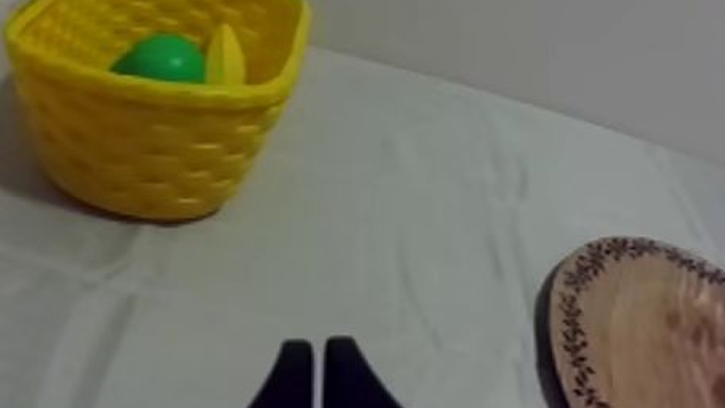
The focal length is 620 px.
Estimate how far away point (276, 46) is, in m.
0.46
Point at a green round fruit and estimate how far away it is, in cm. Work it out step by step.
Pixel: (162, 57)
Opposite edges: (125, 54), (204, 60)
Apparent size = √((204 − 125)² + (60 − 54)²) = 79 px
Actual size ≈ 5.9 cm
Distance from the camera = focal length × actual size / apparent size = 620 × 5.9 / 79 = 46.3 cm
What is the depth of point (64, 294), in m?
0.33
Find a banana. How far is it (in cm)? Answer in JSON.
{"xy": [226, 56], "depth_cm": 47.2}
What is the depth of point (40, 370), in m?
0.29
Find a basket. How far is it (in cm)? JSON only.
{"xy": [156, 99], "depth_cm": 31.1}
